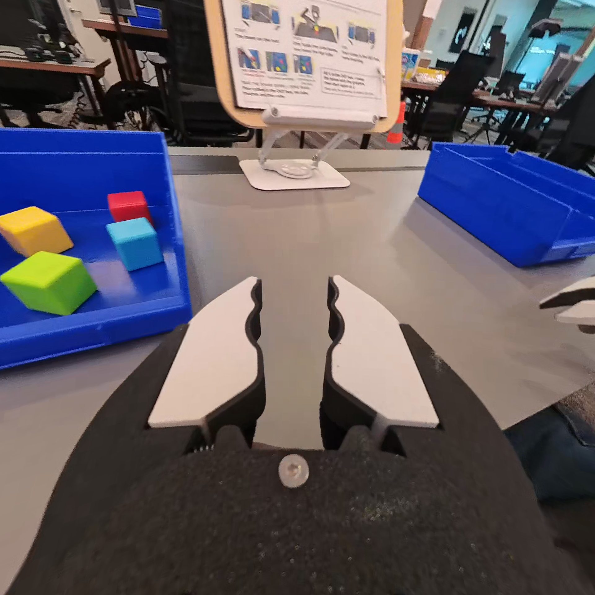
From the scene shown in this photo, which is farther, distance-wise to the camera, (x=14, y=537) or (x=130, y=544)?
(x=14, y=537)

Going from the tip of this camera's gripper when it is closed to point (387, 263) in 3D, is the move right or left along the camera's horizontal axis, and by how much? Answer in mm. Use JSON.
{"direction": "right", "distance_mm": 132}

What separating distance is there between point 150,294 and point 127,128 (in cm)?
235.8

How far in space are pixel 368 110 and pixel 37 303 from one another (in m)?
0.550

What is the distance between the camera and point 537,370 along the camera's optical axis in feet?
0.852

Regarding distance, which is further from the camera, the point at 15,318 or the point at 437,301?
the point at 437,301

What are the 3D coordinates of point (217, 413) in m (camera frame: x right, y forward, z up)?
(-0.020, 0.063, -0.029)

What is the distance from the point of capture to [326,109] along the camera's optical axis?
1.381 ft

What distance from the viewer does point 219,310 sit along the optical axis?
0.327ft

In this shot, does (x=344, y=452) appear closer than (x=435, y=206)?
Yes

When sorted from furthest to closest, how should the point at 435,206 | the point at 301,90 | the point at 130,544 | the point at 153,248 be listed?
1. the point at 435,206
2. the point at 301,90
3. the point at 153,248
4. the point at 130,544

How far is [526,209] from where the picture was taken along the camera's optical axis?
0.365m

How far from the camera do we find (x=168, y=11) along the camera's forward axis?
120.9 centimetres

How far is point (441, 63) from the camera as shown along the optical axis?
15.804 feet

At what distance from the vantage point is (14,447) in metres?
0.167

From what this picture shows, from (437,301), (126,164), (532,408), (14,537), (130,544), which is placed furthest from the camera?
(126,164)

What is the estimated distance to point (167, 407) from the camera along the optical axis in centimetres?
6.4

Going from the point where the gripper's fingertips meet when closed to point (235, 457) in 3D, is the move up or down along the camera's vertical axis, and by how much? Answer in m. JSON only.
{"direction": "down", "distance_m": 0.042}

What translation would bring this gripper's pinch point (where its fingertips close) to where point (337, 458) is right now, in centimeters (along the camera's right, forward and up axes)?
(0.9, -9.2, -4.2)

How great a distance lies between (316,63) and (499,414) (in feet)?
1.746

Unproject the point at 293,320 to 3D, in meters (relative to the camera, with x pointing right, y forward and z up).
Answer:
(-0.005, 0.271, -0.025)

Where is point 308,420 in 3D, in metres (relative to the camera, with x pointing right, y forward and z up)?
(0.009, 0.200, -0.099)

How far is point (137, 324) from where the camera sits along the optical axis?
0.653ft

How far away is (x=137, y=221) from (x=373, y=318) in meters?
0.305

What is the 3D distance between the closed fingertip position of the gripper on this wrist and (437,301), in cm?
25.0

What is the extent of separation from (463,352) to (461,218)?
0.320 m

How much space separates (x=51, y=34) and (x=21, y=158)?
2.554 m
